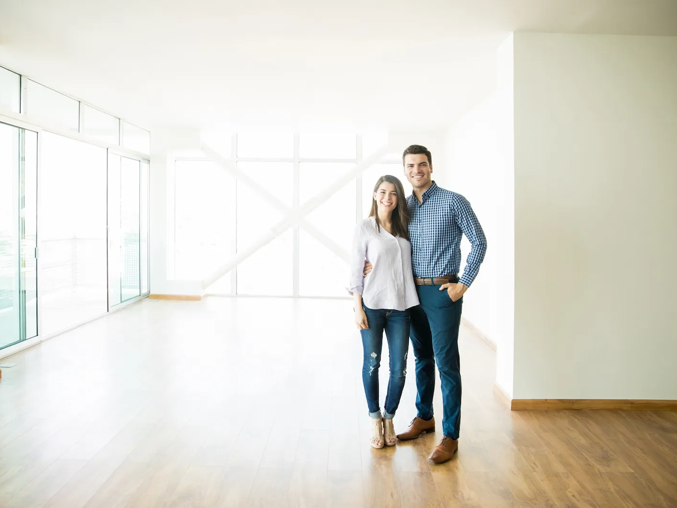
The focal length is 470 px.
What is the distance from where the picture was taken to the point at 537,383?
10.8ft

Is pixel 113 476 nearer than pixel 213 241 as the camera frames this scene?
Yes

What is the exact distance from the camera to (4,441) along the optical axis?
8.72 feet

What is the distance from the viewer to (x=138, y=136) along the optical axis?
714 centimetres

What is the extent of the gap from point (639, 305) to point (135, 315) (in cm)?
575

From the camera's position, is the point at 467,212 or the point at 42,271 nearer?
the point at 467,212

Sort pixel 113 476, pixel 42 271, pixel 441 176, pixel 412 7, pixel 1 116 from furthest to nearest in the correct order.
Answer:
pixel 441 176 > pixel 42 271 > pixel 1 116 > pixel 412 7 > pixel 113 476

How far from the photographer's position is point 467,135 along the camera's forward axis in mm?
5900

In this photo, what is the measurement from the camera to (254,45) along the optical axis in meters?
3.65

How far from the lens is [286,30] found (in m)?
3.33

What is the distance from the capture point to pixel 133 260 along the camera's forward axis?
7.34m

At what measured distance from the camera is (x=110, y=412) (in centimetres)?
312

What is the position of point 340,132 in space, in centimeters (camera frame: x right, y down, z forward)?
(4, -185, 714)

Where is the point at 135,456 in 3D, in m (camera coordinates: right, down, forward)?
(-1.09, 1.09, 2.51)

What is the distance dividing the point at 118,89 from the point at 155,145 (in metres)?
2.57

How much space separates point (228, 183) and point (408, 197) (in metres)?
5.95

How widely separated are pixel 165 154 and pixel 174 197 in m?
0.80

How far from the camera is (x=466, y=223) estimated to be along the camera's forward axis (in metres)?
2.53

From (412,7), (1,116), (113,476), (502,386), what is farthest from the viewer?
(1,116)

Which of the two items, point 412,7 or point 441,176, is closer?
point 412,7

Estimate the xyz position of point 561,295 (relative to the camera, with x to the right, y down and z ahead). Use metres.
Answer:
(1.55, 0.29, 3.27)

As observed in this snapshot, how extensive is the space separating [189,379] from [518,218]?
9.29ft

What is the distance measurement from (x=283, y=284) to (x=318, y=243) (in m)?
0.96
